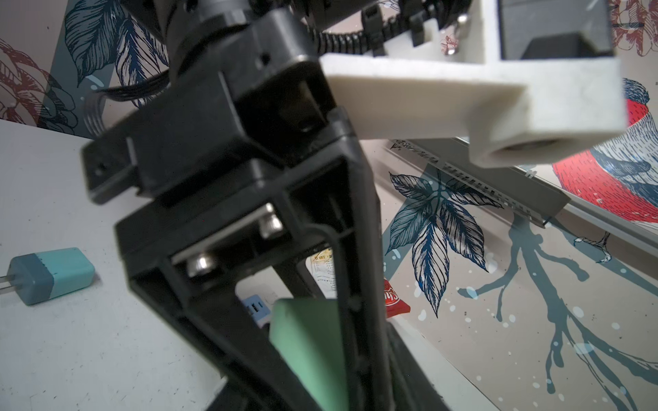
<question>How far off is point column 278, row 322 from whoever took this picture (centimeters)? Round it.</question>
<answer>8 centimetres</answer>
<question>How far off is point column 576, row 68 from whoever took this picture (centimeters)? Round it.</question>
<answer>6 centimetres</answer>
<question>How far off is point column 411, row 359 from whoever took this picture (centimeters)? Round it.</question>
<answer>7 centimetres</answer>
<question>How far off is point column 472, row 261 from whoever took this picture (centimeters)? Round it.</question>
<answer>57 centimetres</answer>
